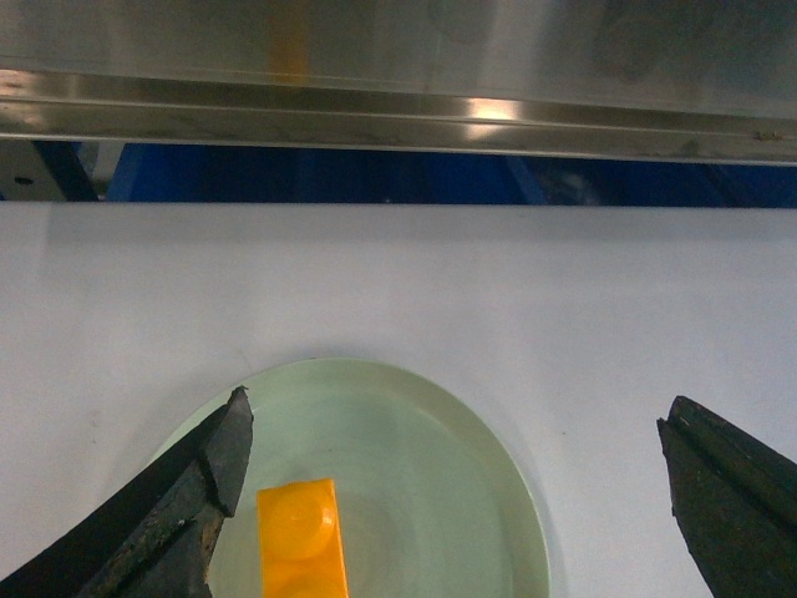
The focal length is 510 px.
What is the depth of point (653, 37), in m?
0.225
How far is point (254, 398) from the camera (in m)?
0.239
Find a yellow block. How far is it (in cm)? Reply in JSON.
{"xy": [300, 542], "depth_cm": 16.9}
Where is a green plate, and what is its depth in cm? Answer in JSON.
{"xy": [411, 474], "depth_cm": 24.3}
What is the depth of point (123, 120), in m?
0.221
